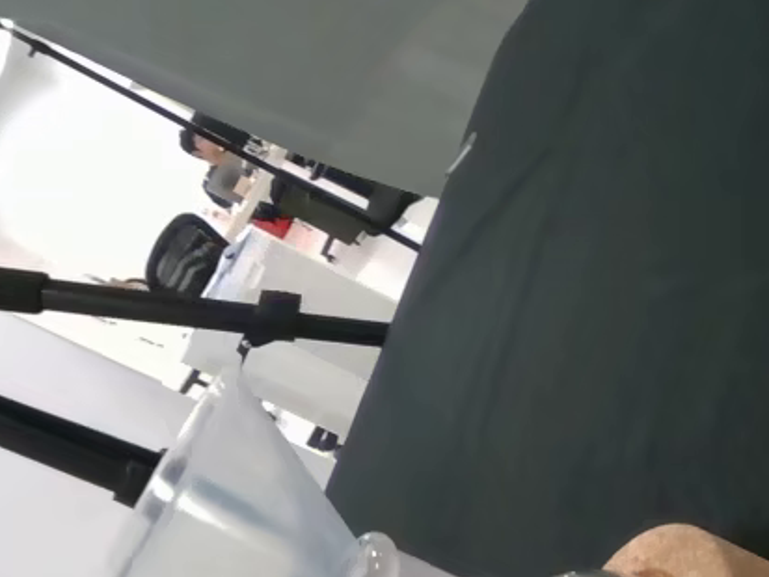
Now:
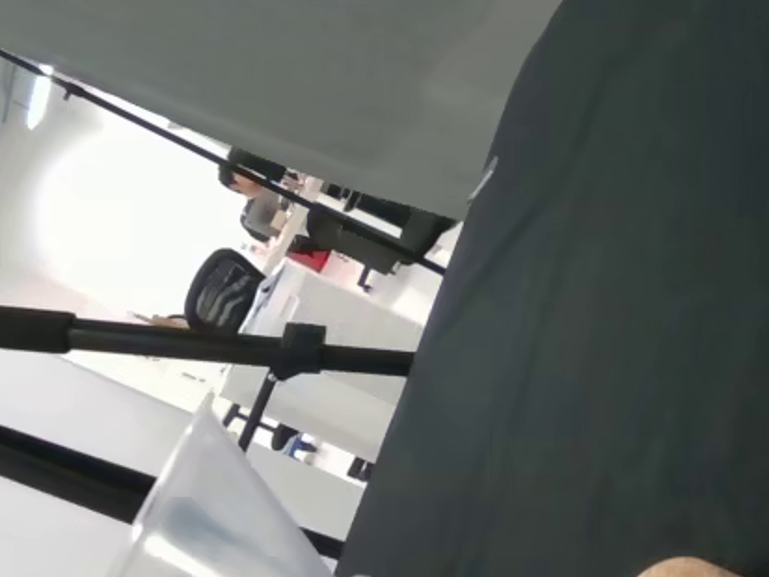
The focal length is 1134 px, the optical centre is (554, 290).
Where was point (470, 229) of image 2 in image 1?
[445, 207]
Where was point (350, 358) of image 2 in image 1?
[325, 327]
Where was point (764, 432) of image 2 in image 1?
[749, 408]
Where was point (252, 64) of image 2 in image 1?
[228, 28]
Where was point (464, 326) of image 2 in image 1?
[441, 299]
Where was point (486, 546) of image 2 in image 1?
[466, 513]
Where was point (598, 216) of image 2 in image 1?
[582, 195]
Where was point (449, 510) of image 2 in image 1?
[427, 479]
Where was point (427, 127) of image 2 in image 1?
[403, 99]
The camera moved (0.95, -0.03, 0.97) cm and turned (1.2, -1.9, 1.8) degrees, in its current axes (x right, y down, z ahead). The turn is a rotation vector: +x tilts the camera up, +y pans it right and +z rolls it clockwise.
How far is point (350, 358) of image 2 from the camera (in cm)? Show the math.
Same point in image 1: (325, 327)
Lens distortion: small
With the camera's turn undone = (325, 327) rotated by (-1.2, 1.9, -1.8) degrees = (365, 357)
Shift in x = 365 − 350 = 15 px
Pixels from centre = 365 − 554 = -189 px
Depth = (focal length × move right − pixels from centre × move ahead) ÷ shift = (1134 × 0.95 − (-189) × 0.97) ÷ 15 = (1077.3 − (-183.33)) ÷ 15 = 1260.63 ÷ 15 = 84.0 cm
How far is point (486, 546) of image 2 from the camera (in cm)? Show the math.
Same point in image 1: (466, 513)
Lens distortion: small
With the camera's turn undone = (466, 513) rotated by (-1.2, 1.9, -1.8) degrees = (511, 539)
Shift in x = 511 − 486 = 25 px
Pixels from centre = 511 − 554 = -43 px
Depth = (focal length × move right − pixels from centre × move ahead) ÷ shift = (1134 × 0.95 − (-43) × 0.97) ÷ 25 = (1077.3 − (-41.71)) ÷ 25 = 1119.01 ÷ 25 = 44.8 cm
